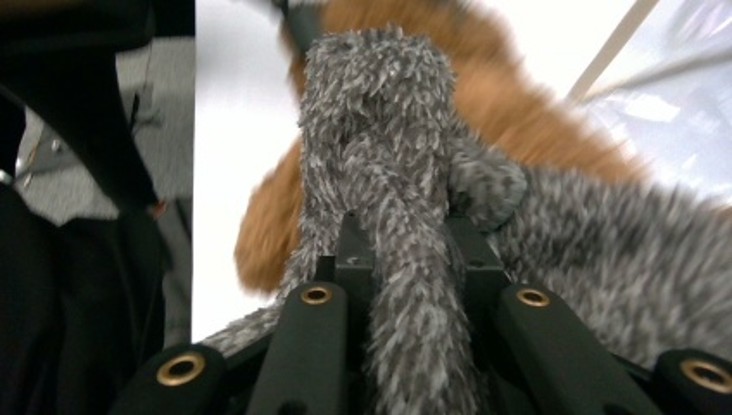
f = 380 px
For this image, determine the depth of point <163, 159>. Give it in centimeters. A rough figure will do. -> 119
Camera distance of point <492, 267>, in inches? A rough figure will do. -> 3
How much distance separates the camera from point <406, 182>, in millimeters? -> 92
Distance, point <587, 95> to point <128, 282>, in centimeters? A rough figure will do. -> 40
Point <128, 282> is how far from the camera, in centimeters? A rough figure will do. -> 31
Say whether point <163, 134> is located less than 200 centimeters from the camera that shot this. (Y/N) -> Y
